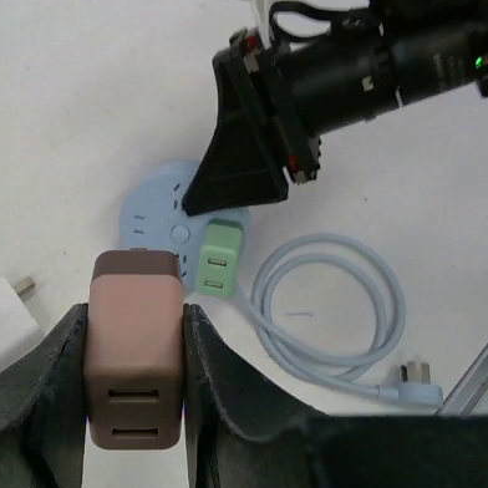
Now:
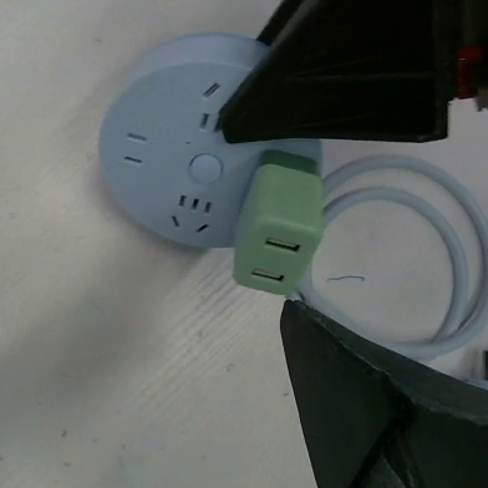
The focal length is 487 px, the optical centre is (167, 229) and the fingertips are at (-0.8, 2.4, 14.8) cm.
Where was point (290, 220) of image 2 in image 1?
[218, 247]
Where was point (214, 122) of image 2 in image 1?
[180, 205]
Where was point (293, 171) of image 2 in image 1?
[224, 226]
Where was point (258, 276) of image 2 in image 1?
[209, 287]
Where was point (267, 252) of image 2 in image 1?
[210, 268]
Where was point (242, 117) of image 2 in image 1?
[193, 200]
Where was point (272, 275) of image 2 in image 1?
[216, 285]
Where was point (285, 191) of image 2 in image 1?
[217, 233]
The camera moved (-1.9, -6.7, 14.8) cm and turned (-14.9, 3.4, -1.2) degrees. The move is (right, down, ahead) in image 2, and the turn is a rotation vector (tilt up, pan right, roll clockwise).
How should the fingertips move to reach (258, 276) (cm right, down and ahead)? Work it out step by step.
Same point in image 1: (209, 287)
Lens distortion: small
With the camera's turn undone = (209, 287) rotated by (14.9, -3.4, 1.2) degrees = (180, 160)
Shift in y = 160 − 276 = -116 px
Pixels from centre = 160 − 229 = -69 px
Depth = (focal length × move down − pixels from centre × move ahead) / shift = (487 × (-6.7) − (-69) × 14.8) / (-116) = (-3262.9 − (-1021.2)) / (-116) = -2241.7 / (-116) = 19.3 cm
Right of the camera = (x − centre x) × depth / focal length = (258 − 167) × 19.3 / 487 = 3.6 cm
Down from the camera = (y − centre y) × depth / focal length = (276 − 229) × 19.3 / 487 = 1.9 cm
From the fingertips = (right, down, depth) − fingertips = (3.6, 1.9, 19.3) − (-0.8, 2.4, 14.8) = (4.4, -0.5, 4.5) cm
If I closed now, would that point be between the fingertips? no
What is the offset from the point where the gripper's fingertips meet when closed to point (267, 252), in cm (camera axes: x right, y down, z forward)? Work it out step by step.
Same point in image 1: (210, 268)
Lens distortion: small
With the camera's turn undone = (210, 268) rotated by (14.9, -3.4, 1.2) degrees = (182, 141)
Shift in y = 141 − 252 = -111 px
Pixels from centre = 141 − 229 = -88 px
Depth = (focal length × move down − pixels from centre × move ahead) / shift = (487 × (-6.7) − (-88) × 14.8) / (-111) = (-3262.9 − (-1302.4)) / (-111) = -1960.5 / (-111) = 17.7 cm
Right of the camera = (x − centre x) × depth / focal length = (267 − 167) × 17.7 / 487 = 3.6 cm
Down from the camera = (y − centre y) × depth / focal length = (252 − 229) × 17.7 / 487 = 0.8 cm
From the fingertips = (right, down, depth) − fingertips = (3.6, 0.8, 17.7) − (-0.8, 2.4, 14.8) = (4.4, -1.6, 2.9) cm
If I closed now, would that point be between the fingertips? no
